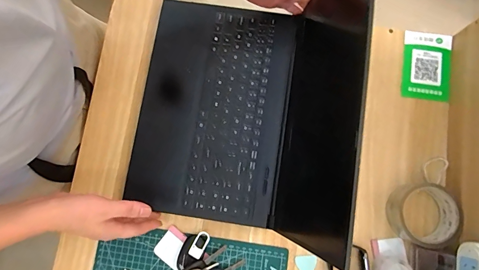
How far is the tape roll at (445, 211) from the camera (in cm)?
49.2
